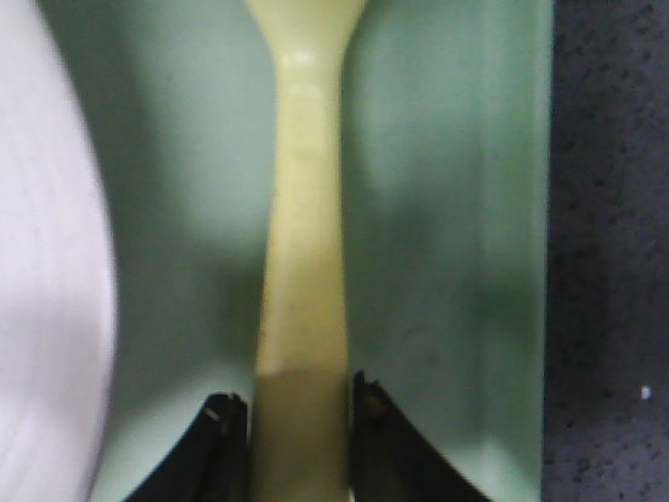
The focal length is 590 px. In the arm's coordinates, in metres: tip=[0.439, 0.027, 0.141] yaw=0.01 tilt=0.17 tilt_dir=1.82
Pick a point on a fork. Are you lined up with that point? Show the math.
Fork: pixel (301, 313)
Going straight down, the gripper lands at: (301, 437)
Gap right in the picture ≈ 0.001 m
Gap up in the picture ≈ 0.025 m
Picture right, in the arm's axes = (cos(yaw), sin(yaw)) = (cos(0.01), sin(0.01)) = (1.000, 0.010)
Picture up, in the arm's axes = (-sin(yaw), cos(yaw)) = (-0.010, 1.000)
Move = gap right * picture right + gap up * picture up = 0.001 * (1.000, 0.010) + 0.025 * (-0.010, 1.000) = (0.001, 0.025) m
New position = tip + move = (0.439, 0.027) + (0.001, 0.025) = (0.440, 0.052) m
Distance to move = sqrt(0.001^2 + 0.025^2) = 0.025 m
Lined up (within 0.02 m)? 0.025 >= 0.02, so no
